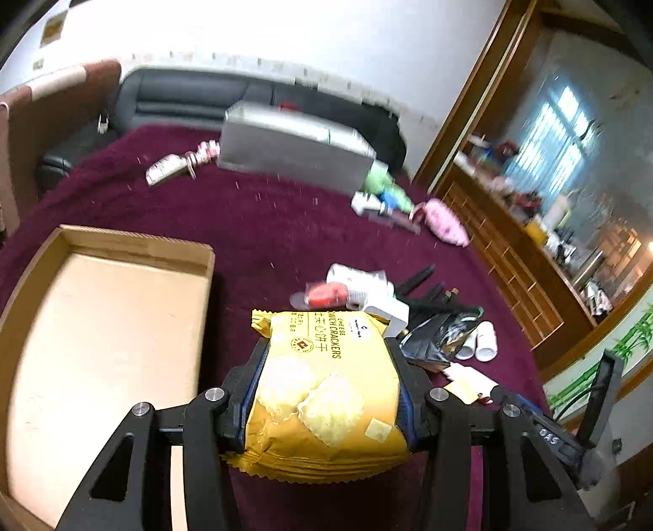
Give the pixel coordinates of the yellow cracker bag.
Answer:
(x=323, y=394)
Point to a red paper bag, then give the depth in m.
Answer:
Not in frame.
